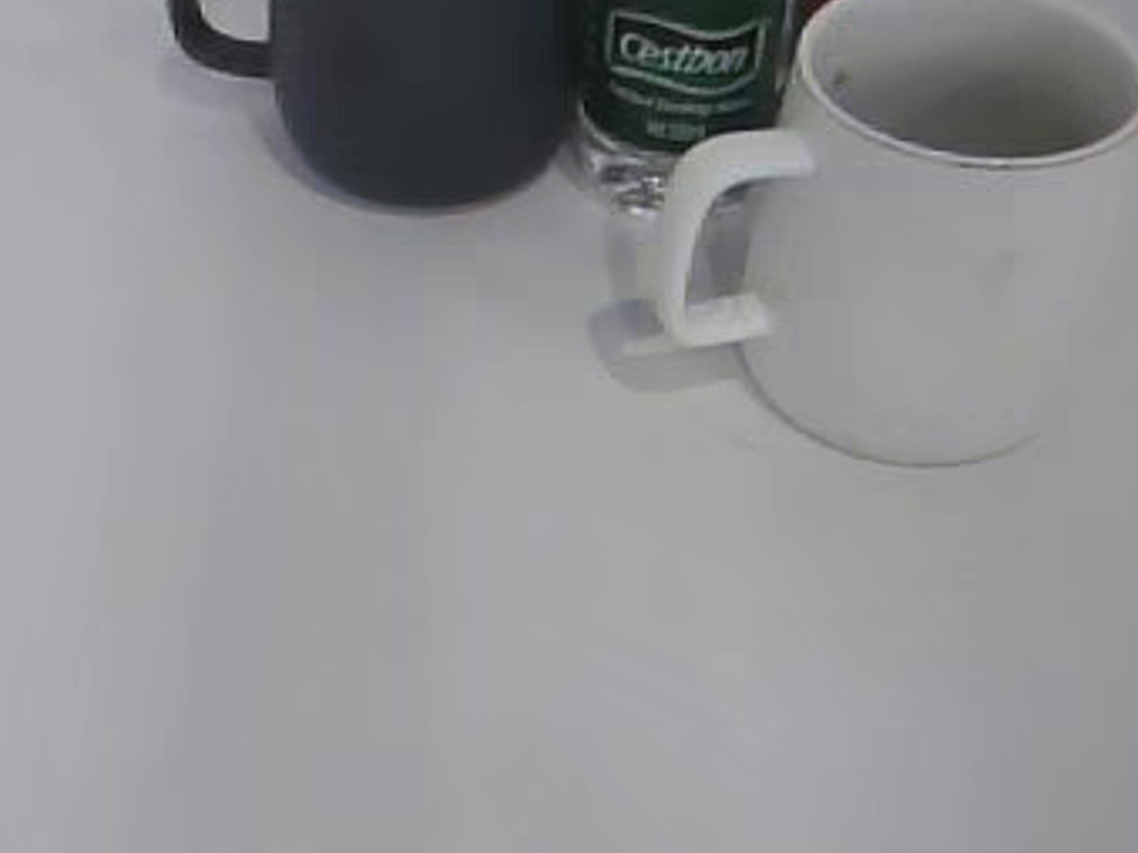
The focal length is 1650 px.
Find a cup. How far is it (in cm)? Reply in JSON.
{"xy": [944, 162], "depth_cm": 35.9}
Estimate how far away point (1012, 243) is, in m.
0.370
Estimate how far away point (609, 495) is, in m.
0.406
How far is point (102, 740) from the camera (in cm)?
35.3
